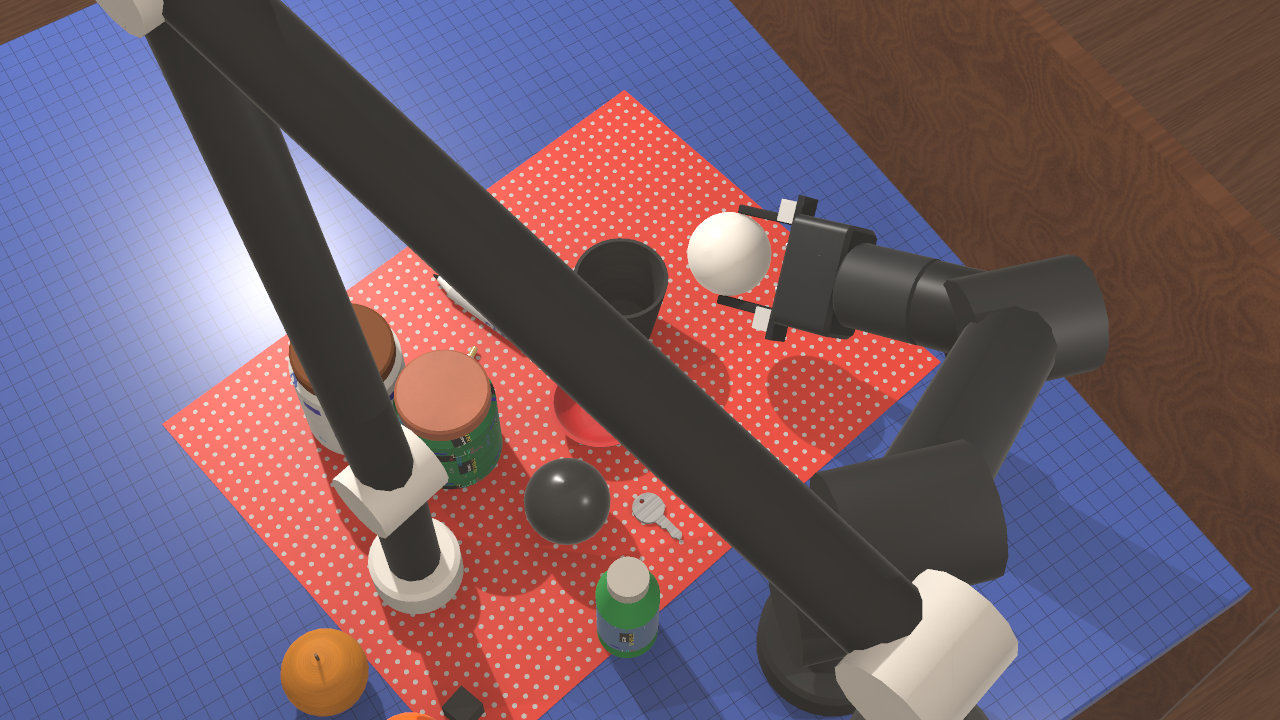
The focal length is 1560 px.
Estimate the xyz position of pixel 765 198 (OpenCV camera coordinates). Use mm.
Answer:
(111, -143, 1382)

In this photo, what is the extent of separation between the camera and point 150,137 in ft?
4.614

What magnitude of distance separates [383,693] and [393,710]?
0.050 feet

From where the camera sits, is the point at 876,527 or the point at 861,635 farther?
the point at 876,527

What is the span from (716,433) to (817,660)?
0.452 metres

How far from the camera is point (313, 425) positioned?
1226 millimetres

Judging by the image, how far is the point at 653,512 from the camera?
1.229 m

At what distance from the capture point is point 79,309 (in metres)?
1.318

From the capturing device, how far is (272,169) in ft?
2.556

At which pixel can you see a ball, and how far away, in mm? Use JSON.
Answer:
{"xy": [729, 253], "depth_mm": 1194}

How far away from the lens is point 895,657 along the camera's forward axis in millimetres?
636

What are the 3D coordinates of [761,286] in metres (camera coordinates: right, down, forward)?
(0.104, -0.063, 1.336)

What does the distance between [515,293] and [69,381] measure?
760 mm

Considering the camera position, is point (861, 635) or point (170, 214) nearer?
point (861, 635)

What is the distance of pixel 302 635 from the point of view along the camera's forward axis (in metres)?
1.137

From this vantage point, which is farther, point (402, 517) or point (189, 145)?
point (189, 145)

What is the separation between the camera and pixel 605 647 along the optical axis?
117.4cm

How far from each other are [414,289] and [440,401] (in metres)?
0.192
